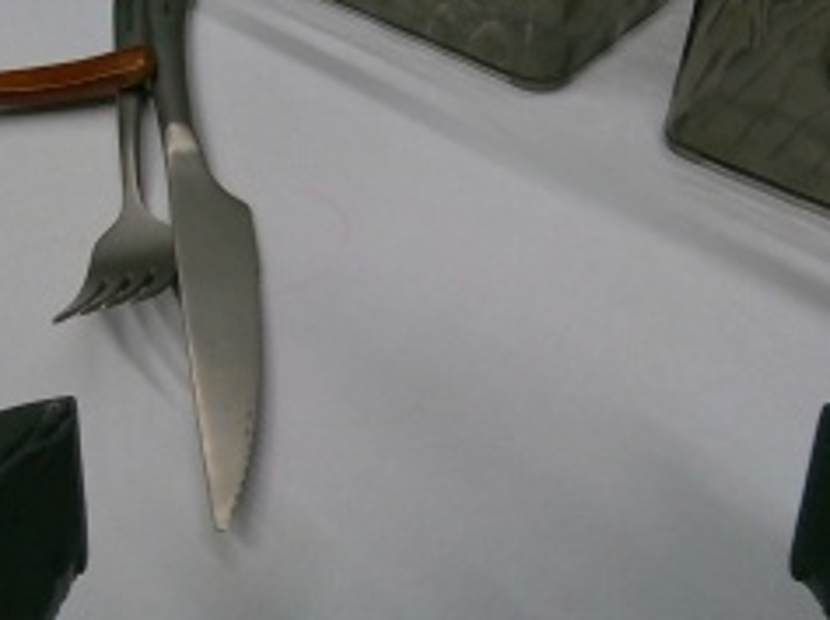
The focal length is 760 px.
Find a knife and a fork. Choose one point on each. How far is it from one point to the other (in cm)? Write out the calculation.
Knife: pixel (208, 211), depth ≈ 20.1 cm
Fork: pixel (131, 267), depth ≈ 19.2 cm
Difference in the image plane ≈ 2.4 cm
Depth difference = 20.1 − 19.2 = 0.9 cm
Straight-line distance = √(difference in the image plane² + depth difference²) = √(2.4² + 0.9²) = 2.6 cm
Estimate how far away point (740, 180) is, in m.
0.20
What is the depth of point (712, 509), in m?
0.14
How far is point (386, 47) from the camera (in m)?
0.25
